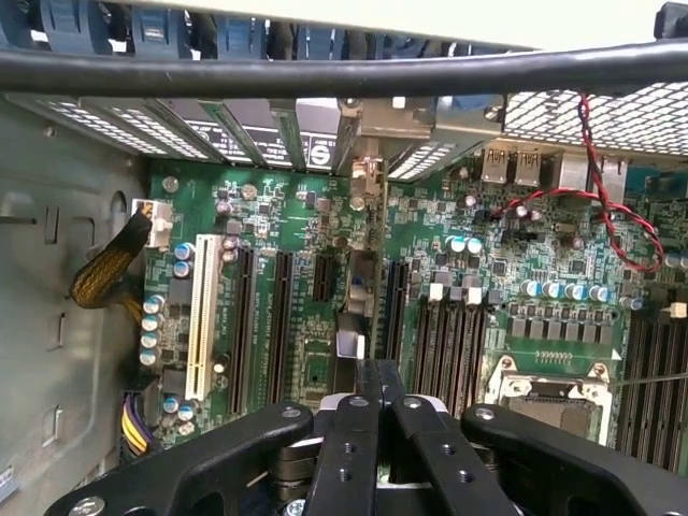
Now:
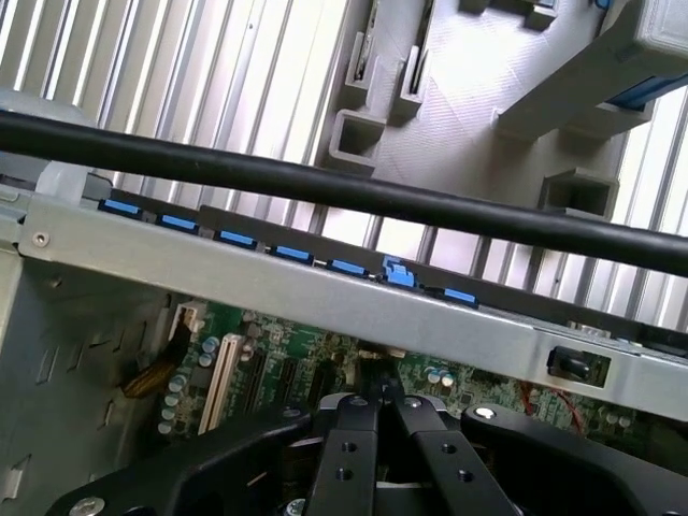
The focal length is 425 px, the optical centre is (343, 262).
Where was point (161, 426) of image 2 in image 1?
[144, 356]
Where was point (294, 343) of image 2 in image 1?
[285, 234]
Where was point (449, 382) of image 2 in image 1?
[477, 248]
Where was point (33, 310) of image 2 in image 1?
out of view
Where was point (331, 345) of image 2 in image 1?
[330, 229]
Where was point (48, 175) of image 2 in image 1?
out of view
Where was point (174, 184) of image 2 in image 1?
hidden
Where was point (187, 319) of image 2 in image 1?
[145, 211]
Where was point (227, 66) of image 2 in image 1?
out of view
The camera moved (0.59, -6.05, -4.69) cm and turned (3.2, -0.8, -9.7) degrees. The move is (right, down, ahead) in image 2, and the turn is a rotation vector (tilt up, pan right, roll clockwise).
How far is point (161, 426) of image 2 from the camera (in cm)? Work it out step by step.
Match in image 1: (144, 356)
Lens distortion: small
With the camera's turn undone = (144, 356) rotated by (-3.2, 0.8, 9.7) degrees = (134, 346)
Parallax in y = 346 - 426 = -80 px
Pixels from centre = 346 - 262 = 84 px
Depth = (focal length * move down - pixels from centre * move ahead) / parallax = (425 * (-6.05) - 84 * (-4.69)) / (-80) = (-2571.25 - (-393.96)) / (-80) = -2177.29 / (-80) = 27.2 cm
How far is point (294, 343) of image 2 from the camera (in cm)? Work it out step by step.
Match in image 1: (285, 234)
Lens distortion: small
With the camera's turn undone = (285, 234) rotated by (-3.2, 0.8, 9.7) degrees = (295, 249)
Parallax in y = 249 - 343 = -94 px
Pixels from centre = 249 - 262 = -13 px
Depth = (focal length * move down - pixels from centre * move ahead) / parallax = (425 * (-6.05) - (-13) * (-4.69)) / (-94) = (-2571.25 - 60.97) / (-94) = -2632.22 / (-94) = 28.0 cm
